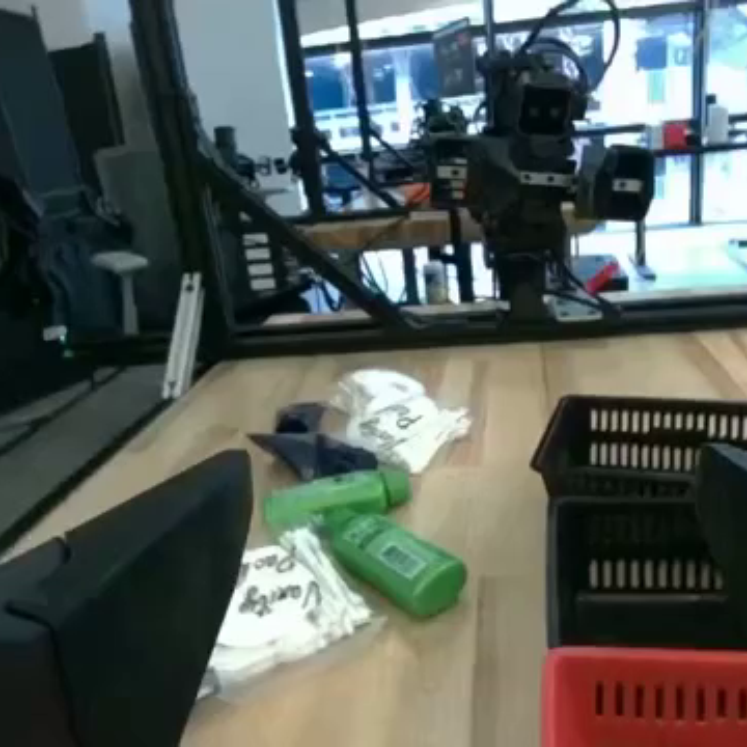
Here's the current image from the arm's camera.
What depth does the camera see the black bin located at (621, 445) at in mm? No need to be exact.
450mm
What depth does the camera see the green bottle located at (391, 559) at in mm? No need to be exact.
363mm
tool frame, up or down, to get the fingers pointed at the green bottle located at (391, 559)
down
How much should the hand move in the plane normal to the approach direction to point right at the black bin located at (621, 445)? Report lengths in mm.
119mm right and 149mm down
